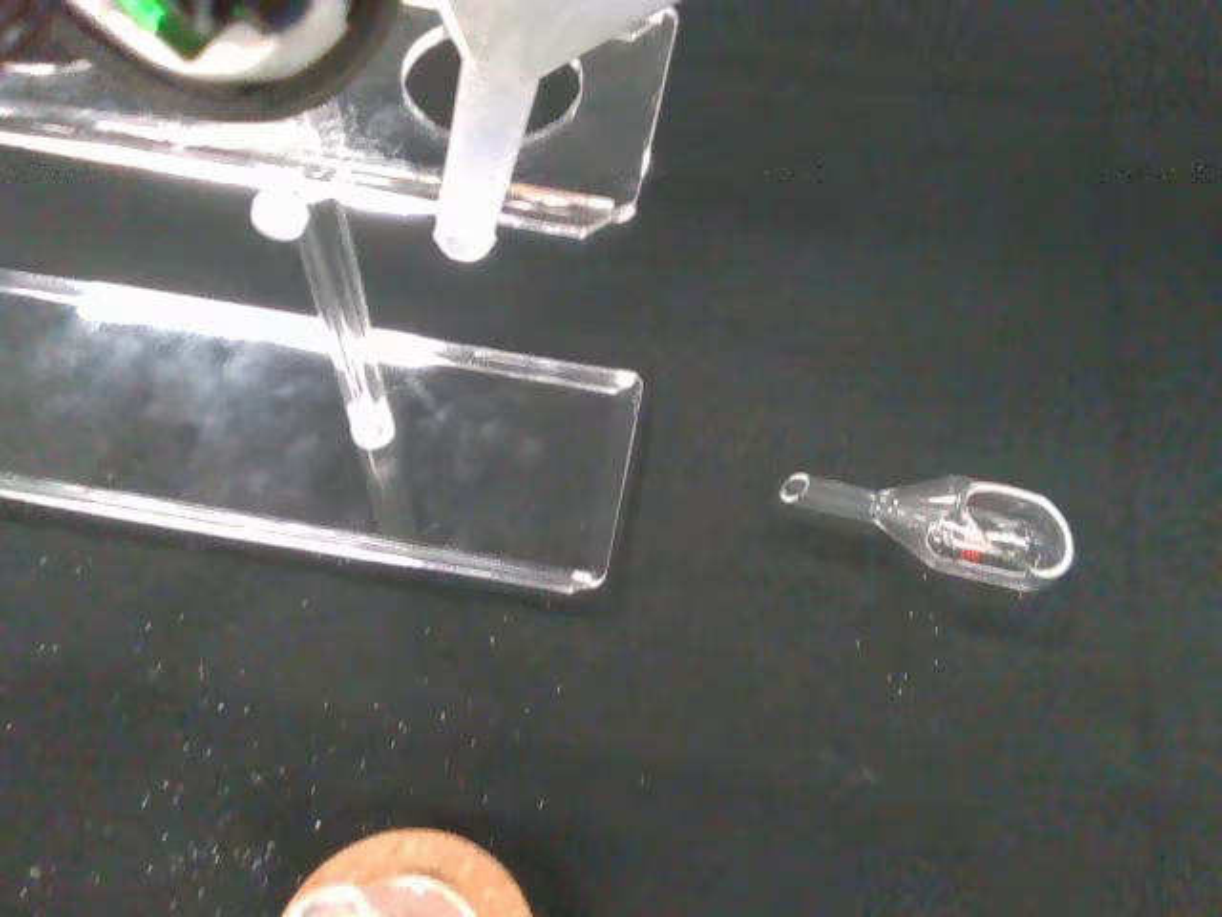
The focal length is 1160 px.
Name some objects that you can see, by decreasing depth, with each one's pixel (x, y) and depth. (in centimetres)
- clear acrylic rack: [335, 434]; 45.4 cm
- round wooden stand: [457, 862]; 34.8 cm

